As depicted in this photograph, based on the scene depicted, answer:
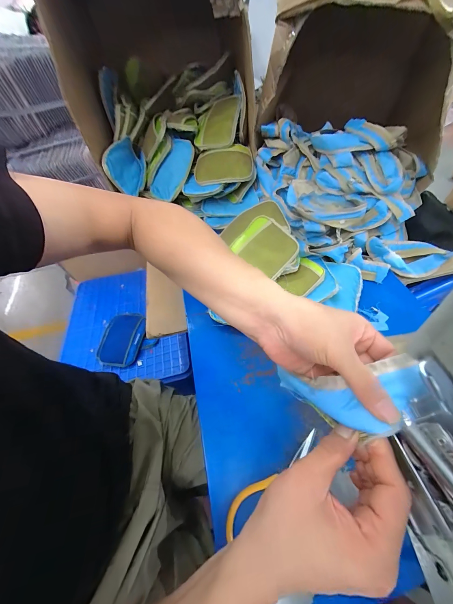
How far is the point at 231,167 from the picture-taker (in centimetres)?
75.3

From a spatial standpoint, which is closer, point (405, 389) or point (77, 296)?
point (405, 389)

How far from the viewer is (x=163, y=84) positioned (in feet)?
2.852

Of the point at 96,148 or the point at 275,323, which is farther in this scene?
the point at 96,148

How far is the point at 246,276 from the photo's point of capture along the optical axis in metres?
0.233

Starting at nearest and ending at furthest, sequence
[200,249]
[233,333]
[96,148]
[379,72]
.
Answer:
[200,249]
[233,333]
[96,148]
[379,72]

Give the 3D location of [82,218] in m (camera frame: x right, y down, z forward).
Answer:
(-0.147, -0.088, 0.267)

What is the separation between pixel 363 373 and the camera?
0.611 feet

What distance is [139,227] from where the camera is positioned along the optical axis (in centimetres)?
29.1

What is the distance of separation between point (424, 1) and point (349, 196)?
37.5 centimetres

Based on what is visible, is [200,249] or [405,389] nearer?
[405,389]

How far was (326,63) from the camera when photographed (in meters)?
0.726

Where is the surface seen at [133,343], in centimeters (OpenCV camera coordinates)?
(-33.1, 14.8, 94.7)

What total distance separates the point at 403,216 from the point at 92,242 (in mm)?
724

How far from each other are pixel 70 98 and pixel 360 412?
0.851 metres

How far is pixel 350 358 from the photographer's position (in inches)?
7.44

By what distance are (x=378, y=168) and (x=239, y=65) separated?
527 mm

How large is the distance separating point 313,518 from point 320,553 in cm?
1.7

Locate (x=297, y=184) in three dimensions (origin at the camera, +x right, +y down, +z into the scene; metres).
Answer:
(0.190, -0.310, 0.612)

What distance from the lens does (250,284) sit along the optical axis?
0.226 m

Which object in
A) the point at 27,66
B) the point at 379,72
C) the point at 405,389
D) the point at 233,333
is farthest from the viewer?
the point at 27,66

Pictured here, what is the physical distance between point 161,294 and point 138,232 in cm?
39.1

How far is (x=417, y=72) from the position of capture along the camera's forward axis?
2.532 feet
